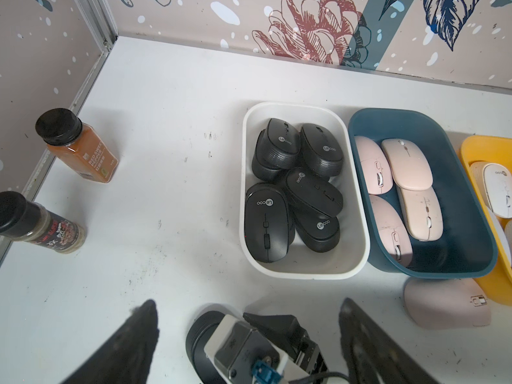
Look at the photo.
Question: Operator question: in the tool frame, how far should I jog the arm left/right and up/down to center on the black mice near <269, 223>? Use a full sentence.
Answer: Move the gripper 2.8 centimeters to the right and 7.5 centimeters down.

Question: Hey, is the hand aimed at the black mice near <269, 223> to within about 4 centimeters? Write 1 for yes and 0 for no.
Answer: 0

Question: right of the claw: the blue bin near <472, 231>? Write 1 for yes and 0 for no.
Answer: 1

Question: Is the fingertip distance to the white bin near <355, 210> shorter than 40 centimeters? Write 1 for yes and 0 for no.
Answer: 1

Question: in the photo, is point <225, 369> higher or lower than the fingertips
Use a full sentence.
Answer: Point <225, 369> is lower in the photo.

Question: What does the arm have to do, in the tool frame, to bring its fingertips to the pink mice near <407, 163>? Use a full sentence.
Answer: Shift 25.8 centimeters to the right, 4.2 centimeters down and 26.6 centimeters forward.

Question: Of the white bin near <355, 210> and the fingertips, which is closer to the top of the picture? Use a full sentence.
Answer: The white bin near <355, 210> is nearer the top of the picture than the fingertips.

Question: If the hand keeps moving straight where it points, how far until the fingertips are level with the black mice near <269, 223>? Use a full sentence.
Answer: The black mice near <269, 223> lies ahead of the gripper tips, along the gripper axis, by 16.0 centimeters.

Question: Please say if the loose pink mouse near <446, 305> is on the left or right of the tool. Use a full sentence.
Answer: In the photo, the loose pink mouse near <446, 305> is found to the right of the gripper.

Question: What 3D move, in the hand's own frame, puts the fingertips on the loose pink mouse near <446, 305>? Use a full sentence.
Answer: Go 25.2 centimeters to the right, 16.4 centimeters down and 12.0 centimeters forward.

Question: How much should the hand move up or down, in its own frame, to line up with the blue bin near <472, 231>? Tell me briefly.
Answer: It's 10.2 centimeters down.

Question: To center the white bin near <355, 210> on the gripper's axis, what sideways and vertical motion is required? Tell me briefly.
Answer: It's 14.5 centimeters to the right and 7.3 centimeters down.

